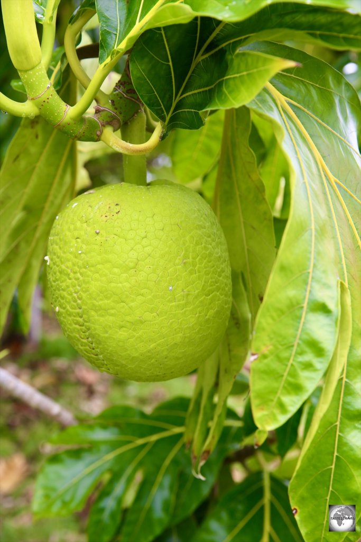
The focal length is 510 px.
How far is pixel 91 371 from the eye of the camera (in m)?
2.95

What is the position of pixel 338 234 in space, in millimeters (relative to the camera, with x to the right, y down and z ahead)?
(151, -35, 486)

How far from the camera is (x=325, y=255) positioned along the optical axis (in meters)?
0.45

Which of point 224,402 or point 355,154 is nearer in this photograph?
point 355,154

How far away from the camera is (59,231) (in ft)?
1.78

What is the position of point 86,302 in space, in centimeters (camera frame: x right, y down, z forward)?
(-9, 3, 51)

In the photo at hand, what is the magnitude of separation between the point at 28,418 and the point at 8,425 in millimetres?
101

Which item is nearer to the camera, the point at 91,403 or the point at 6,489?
the point at 6,489

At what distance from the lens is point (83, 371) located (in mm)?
2877

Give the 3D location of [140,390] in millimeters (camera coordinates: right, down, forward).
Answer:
(-222, 663, 2811)

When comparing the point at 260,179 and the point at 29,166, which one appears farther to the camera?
the point at 29,166

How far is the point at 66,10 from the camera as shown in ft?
3.36

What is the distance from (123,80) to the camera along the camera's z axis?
55 centimetres

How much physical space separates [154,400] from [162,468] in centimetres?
180

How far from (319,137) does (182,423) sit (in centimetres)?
68

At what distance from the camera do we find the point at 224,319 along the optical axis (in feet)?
1.84

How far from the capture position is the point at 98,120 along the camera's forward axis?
1.74ft

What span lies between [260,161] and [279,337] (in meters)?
0.54

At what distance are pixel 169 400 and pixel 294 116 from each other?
2.24 ft

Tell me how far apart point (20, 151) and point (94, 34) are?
0.51 metres

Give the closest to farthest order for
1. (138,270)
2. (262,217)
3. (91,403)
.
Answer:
(138,270)
(262,217)
(91,403)

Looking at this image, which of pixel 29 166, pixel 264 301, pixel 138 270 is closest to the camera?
pixel 264 301

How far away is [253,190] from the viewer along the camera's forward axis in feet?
2.11
